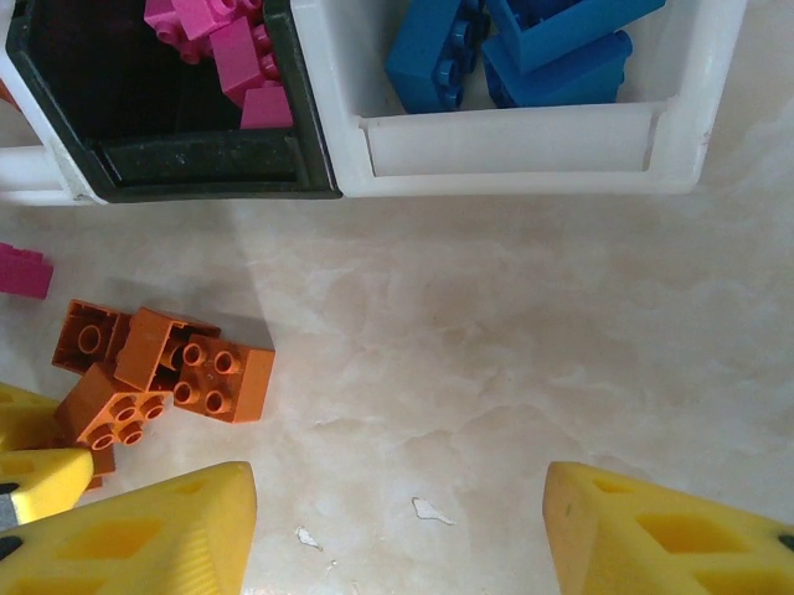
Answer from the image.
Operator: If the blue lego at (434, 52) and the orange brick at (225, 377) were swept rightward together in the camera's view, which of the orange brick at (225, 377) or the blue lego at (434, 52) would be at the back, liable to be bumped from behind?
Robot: The orange brick.
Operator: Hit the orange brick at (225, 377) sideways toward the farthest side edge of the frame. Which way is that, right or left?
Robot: Right.
